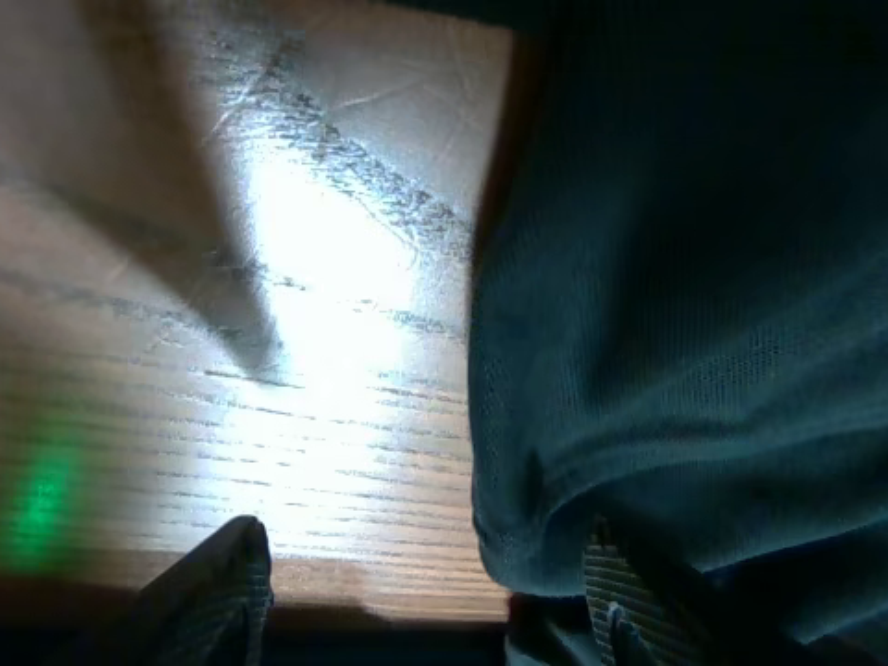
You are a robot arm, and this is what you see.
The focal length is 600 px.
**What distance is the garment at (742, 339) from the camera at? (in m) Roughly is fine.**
0.10

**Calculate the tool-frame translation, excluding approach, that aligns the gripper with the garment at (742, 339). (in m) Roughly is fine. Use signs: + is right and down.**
[0.05, -0.03]

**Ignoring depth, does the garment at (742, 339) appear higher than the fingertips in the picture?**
yes

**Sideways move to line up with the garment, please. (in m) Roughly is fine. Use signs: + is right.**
0.05

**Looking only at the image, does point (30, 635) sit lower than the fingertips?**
yes

